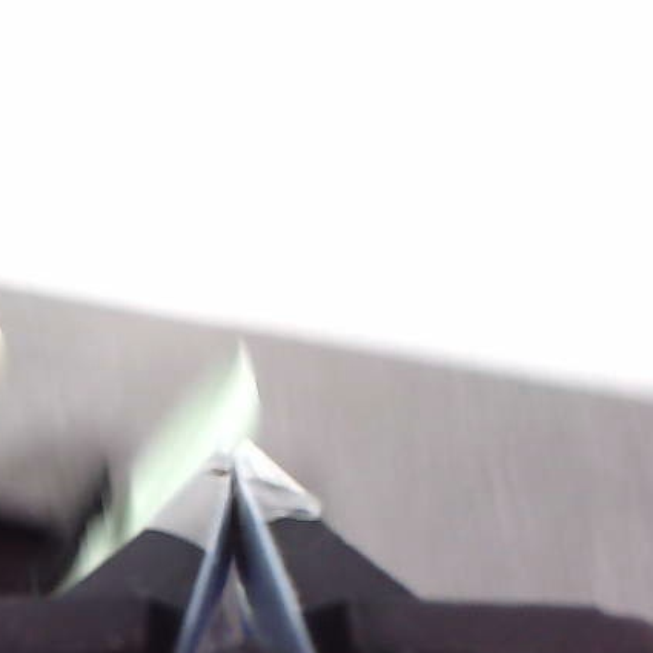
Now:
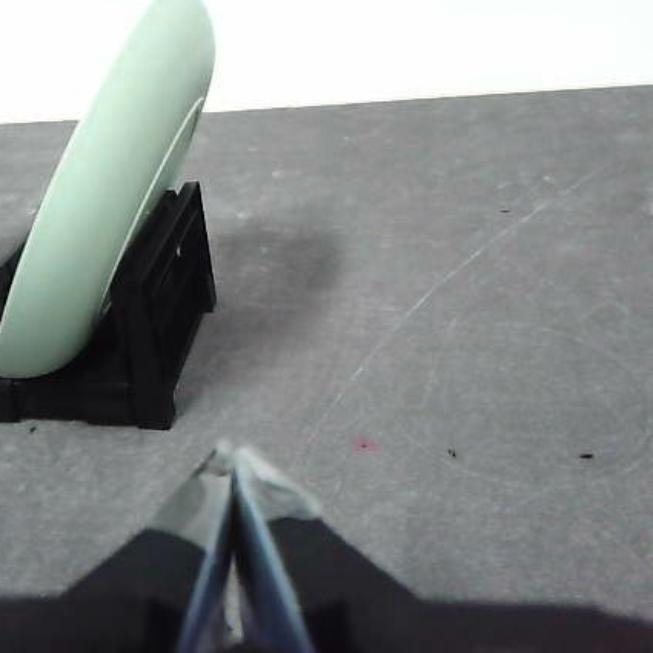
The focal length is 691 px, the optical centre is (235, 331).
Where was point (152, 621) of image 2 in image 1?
on the gripper
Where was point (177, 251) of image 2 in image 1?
hidden
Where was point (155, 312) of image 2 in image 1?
hidden
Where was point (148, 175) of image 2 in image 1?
hidden
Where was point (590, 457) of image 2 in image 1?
out of view
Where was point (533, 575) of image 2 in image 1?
out of view
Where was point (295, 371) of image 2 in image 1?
out of view
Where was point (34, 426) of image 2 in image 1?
out of view
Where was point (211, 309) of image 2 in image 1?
hidden
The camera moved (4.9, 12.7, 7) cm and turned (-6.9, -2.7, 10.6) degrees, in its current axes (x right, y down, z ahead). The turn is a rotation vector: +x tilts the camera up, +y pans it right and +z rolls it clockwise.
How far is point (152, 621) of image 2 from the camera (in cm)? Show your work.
Match in image 1: it moves with the camera, so can't triangulate
Depth by eye ≈ 6.0 cm
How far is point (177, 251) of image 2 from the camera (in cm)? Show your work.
Match in image 1: hidden, so can't triangulate
Depth by eye ≈ 33.9 cm
